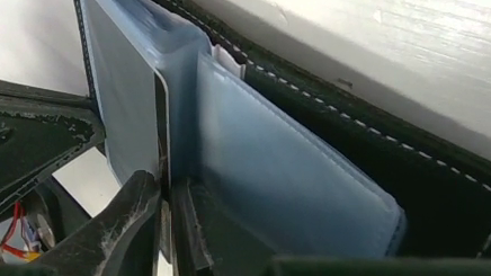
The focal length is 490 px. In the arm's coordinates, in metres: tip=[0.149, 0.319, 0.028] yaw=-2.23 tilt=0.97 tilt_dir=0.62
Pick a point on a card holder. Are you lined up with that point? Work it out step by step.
Card holder: at (467, 202)
Where the gripper would land, going straight down: (166, 181)
Error right in the image ≈ 0.072 m
Error up in the image ≈ 0.044 m, ignoring height (the point only appears below the landing spot because of the viewpoint)
Image right, in the arm's axes = (cos(yaw), sin(yaw)) = (cos(-2.23), sin(-2.23)) = (-0.612, -0.790)
Image up, in the arm's axes = (-sin(yaw), cos(yaw)) = (0.790, -0.612)
Move = error right × image right + error up × image up = 0.072 × (-0.612, -0.790) + 0.044 × (0.790, -0.612) = (-0.009, -0.084) m
New position = tip + move = (0.149, 0.319) + (-0.009, -0.084) = (0.140, 0.235) m
Length of the move = √((-0.009)² + (-0.084)²) = 0.084 m
Lined up (within 0.02 m)? 0.084 ≥ 0.02, so no
